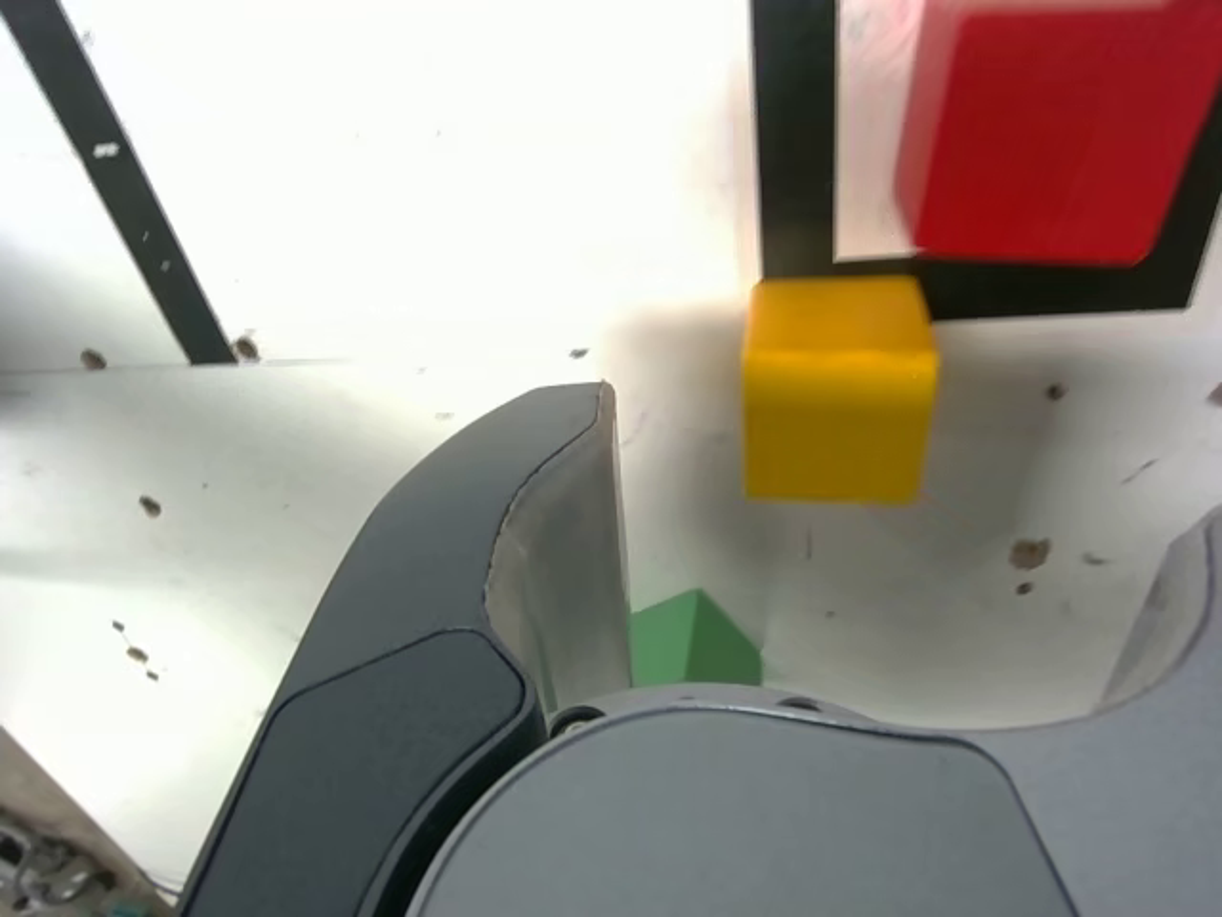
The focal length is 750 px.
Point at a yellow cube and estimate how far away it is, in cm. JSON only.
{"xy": [841, 381], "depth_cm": 15.4}
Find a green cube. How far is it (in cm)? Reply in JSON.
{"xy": [692, 640], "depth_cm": 24.2}
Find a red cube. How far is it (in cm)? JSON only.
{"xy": [1039, 134], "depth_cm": 12.4}
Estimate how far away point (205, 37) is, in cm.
18.4
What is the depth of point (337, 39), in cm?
17.8
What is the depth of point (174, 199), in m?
0.21
